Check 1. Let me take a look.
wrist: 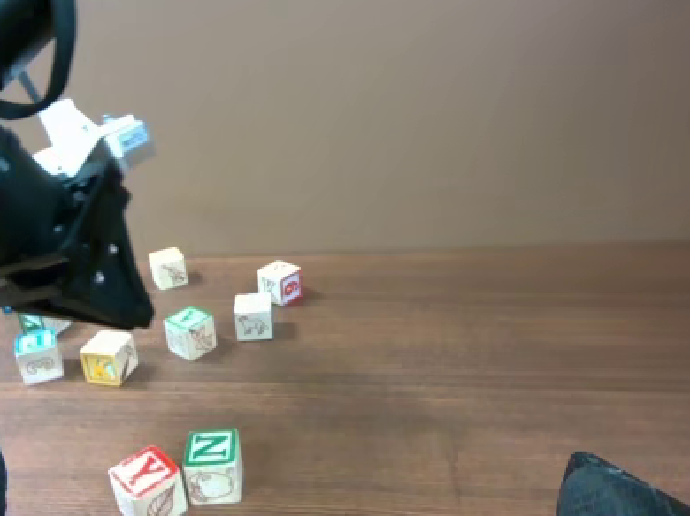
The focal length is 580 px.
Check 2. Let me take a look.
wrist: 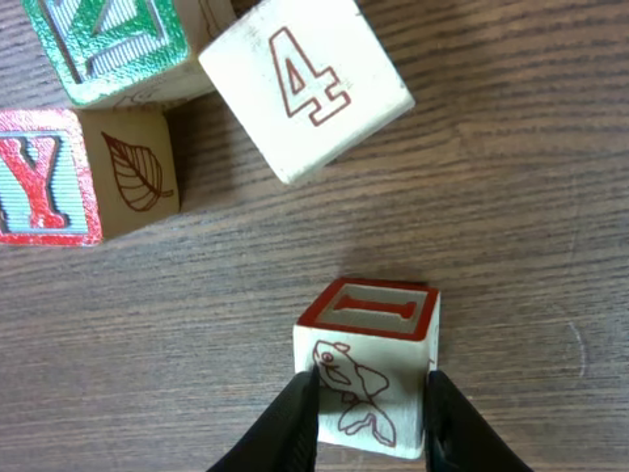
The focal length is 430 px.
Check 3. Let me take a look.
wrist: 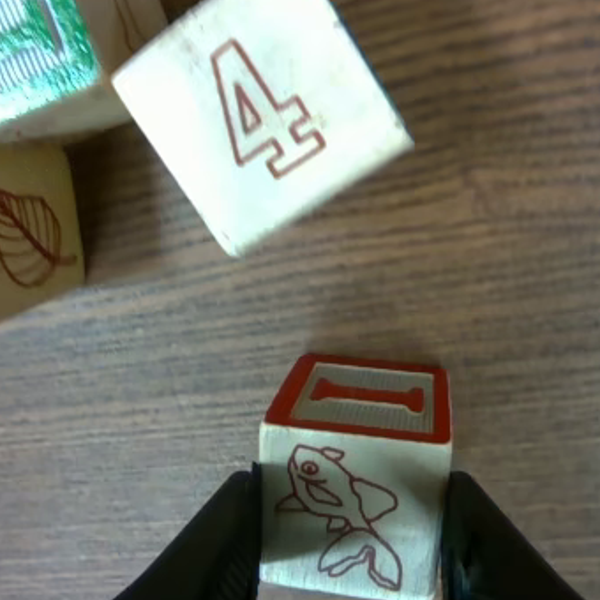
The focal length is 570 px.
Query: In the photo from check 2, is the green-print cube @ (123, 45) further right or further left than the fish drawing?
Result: Left.
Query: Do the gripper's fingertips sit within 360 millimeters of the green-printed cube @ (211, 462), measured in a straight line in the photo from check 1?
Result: Yes.
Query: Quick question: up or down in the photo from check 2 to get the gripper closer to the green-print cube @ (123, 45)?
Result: Up.
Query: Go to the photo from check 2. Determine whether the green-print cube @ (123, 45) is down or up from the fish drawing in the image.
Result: Up.
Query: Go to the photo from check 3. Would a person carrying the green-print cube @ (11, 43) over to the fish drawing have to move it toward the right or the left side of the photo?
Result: Right.
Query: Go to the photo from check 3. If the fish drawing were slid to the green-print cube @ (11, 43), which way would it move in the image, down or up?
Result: Up.
